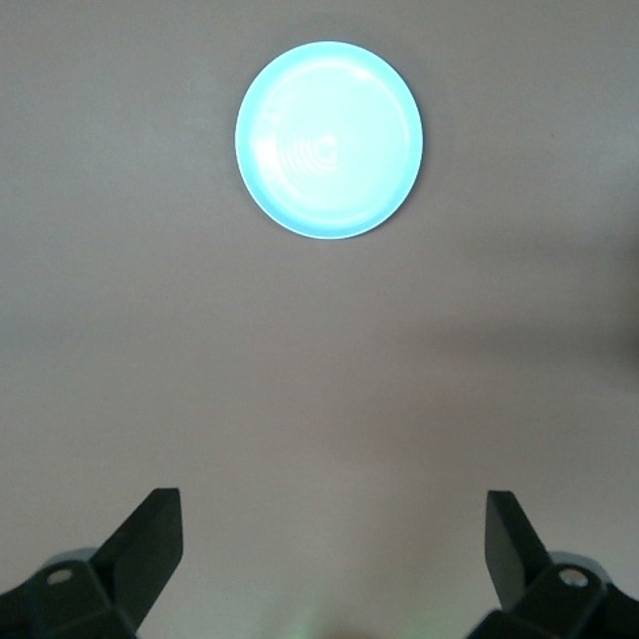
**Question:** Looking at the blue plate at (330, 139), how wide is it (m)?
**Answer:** 0.189

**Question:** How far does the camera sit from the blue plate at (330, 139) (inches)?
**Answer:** 20.5

